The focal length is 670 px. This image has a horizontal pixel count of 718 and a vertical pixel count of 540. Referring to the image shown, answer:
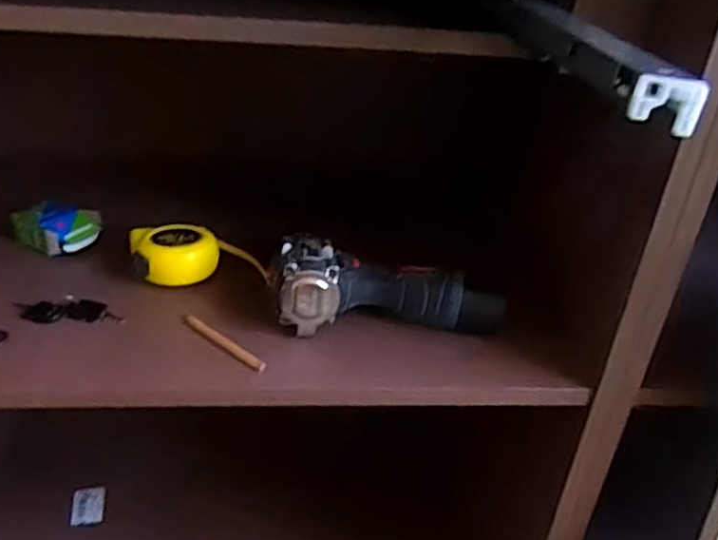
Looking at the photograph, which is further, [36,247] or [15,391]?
[36,247]

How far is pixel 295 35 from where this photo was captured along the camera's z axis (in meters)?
0.517

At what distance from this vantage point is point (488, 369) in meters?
0.595

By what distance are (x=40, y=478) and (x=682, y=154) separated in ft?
2.949

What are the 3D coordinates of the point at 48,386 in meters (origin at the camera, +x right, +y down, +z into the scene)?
(-0.241, 0.091, 0.522)

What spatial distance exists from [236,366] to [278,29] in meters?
0.272

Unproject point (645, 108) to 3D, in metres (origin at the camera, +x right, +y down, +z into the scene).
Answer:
(0.123, -0.069, 0.289)

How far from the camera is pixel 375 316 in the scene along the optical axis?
62.1 centimetres

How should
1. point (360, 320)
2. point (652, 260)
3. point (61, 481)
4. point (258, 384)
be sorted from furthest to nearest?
point (61, 481), point (360, 320), point (258, 384), point (652, 260)

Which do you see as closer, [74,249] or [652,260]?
[652,260]

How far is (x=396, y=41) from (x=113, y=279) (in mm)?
348

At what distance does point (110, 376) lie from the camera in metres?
0.543

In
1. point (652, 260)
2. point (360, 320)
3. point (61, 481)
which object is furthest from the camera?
point (61, 481)

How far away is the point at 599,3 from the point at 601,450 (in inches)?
14.37

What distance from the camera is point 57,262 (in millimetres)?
669

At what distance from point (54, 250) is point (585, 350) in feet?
1.669

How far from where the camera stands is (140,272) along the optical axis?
2.083ft

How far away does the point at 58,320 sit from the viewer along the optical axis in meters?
0.585

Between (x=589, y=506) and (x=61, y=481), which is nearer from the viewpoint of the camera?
(x=589, y=506)

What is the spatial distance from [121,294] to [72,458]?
1.466ft

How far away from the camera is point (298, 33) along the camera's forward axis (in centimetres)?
51.6

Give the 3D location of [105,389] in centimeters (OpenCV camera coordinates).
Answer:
(-20.1, 9.5, 53.3)

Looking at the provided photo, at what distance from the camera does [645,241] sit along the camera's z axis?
19.58 inches
